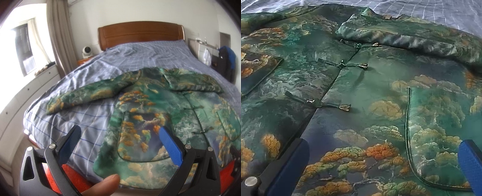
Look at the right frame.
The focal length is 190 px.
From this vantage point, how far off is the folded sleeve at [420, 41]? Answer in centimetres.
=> Around 35.1 cm.
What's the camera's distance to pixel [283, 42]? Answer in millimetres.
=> Maybe 356 mm.
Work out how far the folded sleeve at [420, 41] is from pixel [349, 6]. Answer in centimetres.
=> About 33.3 cm.
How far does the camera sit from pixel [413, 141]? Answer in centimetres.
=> That's 19.2 cm.
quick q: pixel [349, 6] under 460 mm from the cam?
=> no
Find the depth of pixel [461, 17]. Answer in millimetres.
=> Depth: 882 mm.
